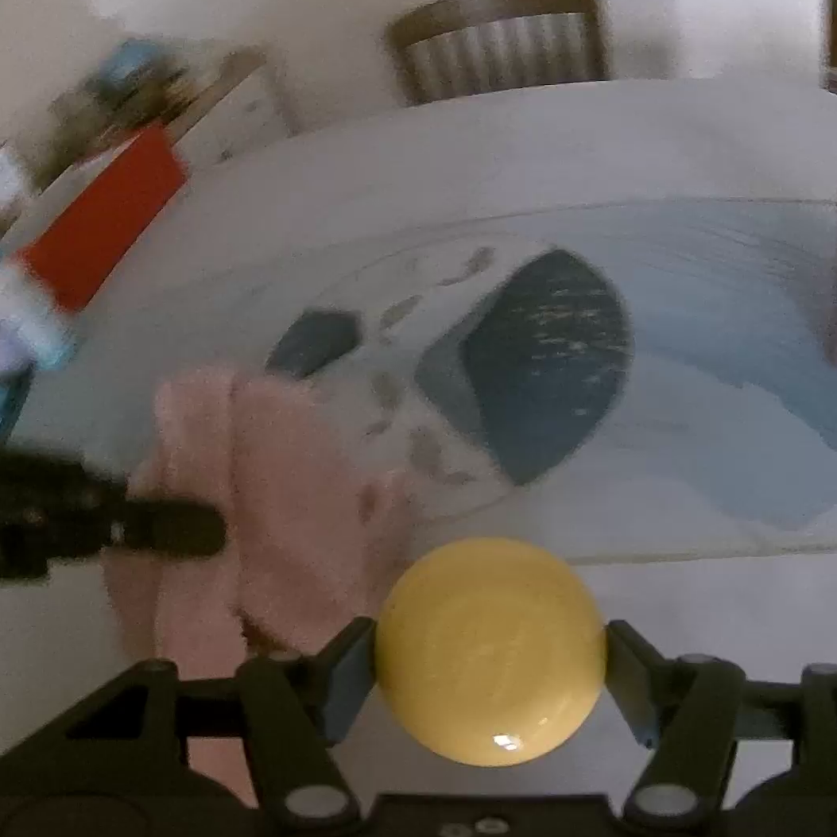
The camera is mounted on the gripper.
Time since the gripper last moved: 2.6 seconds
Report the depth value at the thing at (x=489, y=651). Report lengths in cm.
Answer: 12.1
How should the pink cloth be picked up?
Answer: Pinch a raised fold and lift gently.
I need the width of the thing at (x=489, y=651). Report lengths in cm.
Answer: 5.1
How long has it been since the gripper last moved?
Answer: It has been 2.6 seconds since the gripper last moved.
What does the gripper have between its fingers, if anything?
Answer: A round, shiny yellow object.
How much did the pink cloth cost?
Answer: Can't tell from the photo.
